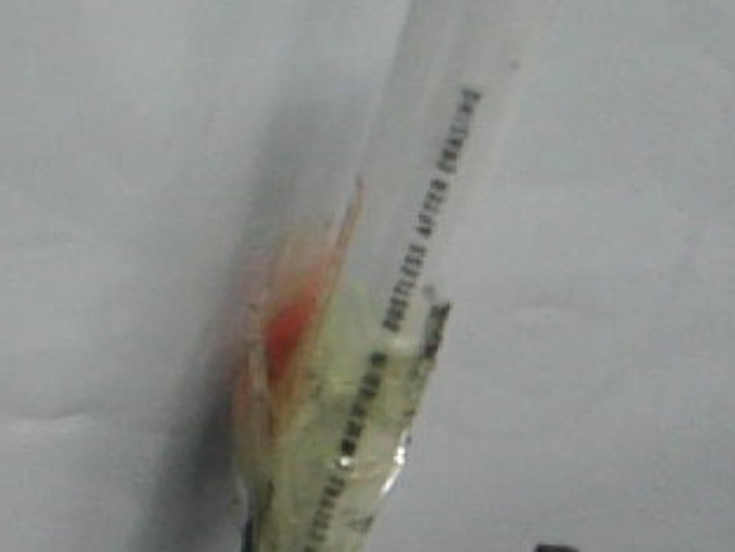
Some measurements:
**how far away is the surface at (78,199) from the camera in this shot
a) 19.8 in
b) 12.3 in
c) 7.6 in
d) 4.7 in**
d

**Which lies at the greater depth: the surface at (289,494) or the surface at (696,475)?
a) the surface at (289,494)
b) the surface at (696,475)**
b

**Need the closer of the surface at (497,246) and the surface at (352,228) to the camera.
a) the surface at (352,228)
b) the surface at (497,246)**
a

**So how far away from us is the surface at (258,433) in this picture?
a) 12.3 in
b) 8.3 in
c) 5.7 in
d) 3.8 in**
c

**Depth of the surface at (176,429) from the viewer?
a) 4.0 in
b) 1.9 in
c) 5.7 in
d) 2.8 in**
c

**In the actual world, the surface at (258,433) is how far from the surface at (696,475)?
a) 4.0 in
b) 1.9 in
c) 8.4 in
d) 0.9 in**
a

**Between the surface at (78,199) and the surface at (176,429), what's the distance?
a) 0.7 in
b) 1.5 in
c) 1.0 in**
b

